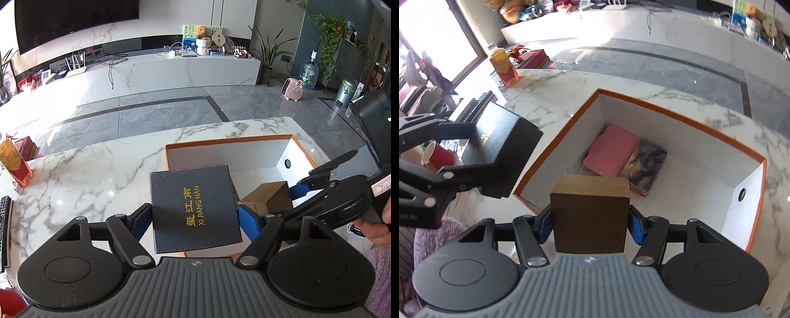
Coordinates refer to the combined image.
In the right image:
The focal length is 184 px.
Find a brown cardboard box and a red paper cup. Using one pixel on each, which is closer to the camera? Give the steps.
Brown cardboard box: pixel (591, 213), depth: about 10.6 cm
Red paper cup: pixel (438, 156), depth: about 38.8 cm
Comparison: 10.6 < 38.8
Closer to the camera: brown cardboard box
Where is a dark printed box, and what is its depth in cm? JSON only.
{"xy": [648, 166], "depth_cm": 30.4}
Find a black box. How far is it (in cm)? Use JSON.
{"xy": [506, 152], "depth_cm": 13.9}
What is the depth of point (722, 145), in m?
0.21
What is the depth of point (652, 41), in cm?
123.1
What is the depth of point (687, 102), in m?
0.39
